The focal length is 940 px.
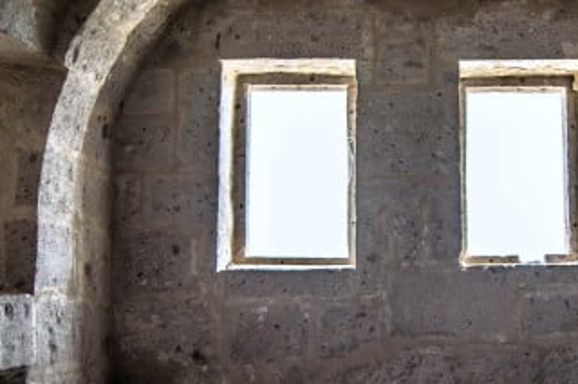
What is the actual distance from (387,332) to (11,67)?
1.53 meters

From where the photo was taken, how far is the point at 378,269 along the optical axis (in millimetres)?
3436

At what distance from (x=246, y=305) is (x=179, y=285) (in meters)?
0.25

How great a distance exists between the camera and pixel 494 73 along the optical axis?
359 centimetres

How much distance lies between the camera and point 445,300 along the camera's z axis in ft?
11.2

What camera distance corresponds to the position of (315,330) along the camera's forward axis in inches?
136

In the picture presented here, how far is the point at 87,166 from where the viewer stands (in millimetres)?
3397

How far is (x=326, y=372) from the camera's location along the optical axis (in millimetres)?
3425

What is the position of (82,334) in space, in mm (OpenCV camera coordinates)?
(-699, 490, 3319)

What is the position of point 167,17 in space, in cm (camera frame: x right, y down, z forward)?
(-44, -64, 357)

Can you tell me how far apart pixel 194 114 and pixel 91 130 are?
0.38 meters

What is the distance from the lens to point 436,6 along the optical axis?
11.6 ft

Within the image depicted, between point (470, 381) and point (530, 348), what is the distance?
250 mm

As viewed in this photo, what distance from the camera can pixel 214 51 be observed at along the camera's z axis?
3612 mm

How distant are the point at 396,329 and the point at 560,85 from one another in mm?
1155

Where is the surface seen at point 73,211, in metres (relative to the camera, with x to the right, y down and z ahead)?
(-0.71, 0.07, 3.27)

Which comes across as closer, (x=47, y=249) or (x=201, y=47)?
(x=47, y=249)

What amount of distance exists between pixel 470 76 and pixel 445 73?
0.15m

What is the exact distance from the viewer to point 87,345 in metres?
3.36
